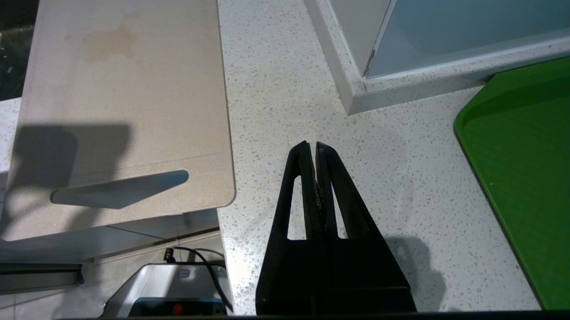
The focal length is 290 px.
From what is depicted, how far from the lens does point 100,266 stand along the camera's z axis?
1164mm

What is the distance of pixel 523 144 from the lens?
1.181ft

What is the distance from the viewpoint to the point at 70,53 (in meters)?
0.40

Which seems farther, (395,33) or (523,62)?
(523,62)

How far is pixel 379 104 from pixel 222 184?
221mm

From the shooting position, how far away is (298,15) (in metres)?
0.43

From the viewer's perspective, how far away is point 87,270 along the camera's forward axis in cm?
116.0

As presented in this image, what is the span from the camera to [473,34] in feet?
1.00

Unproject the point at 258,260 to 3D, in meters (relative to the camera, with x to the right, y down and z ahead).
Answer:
(-0.031, 0.109, 0.313)

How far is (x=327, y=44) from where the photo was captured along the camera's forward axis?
1.242 ft

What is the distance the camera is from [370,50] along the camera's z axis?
0.29 m

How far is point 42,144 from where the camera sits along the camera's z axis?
0.36 metres

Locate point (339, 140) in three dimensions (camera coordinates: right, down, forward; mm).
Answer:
(67, -25, 364)

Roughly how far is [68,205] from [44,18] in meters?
0.30

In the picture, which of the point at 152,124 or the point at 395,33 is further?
the point at 152,124

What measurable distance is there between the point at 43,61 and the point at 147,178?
242 millimetres

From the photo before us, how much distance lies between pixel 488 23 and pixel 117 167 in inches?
17.70

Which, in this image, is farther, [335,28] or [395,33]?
[335,28]

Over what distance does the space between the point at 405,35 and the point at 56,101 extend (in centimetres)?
43.8

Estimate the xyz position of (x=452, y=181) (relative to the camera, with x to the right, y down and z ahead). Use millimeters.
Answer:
(201, 25, 346)

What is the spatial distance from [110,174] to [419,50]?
387 millimetres
